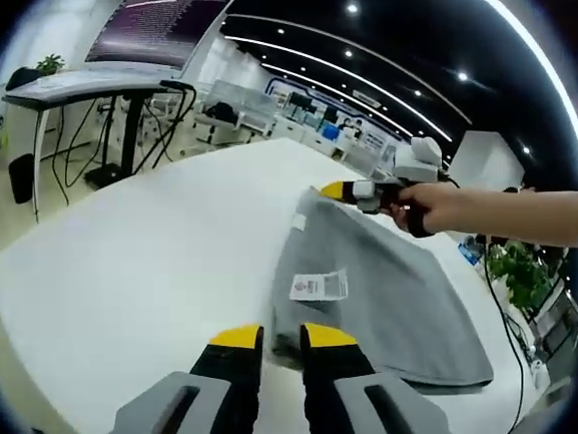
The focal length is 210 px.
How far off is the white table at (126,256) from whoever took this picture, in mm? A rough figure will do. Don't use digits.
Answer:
one hundred thirty-two millimetres
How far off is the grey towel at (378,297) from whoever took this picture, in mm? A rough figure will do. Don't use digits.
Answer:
two hundred twenty-seven millimetres
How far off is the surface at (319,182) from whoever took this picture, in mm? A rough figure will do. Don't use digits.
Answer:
five hundred forty-nine millimetres
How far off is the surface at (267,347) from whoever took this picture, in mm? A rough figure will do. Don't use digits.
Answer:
one hundred twenty-seven millimetres
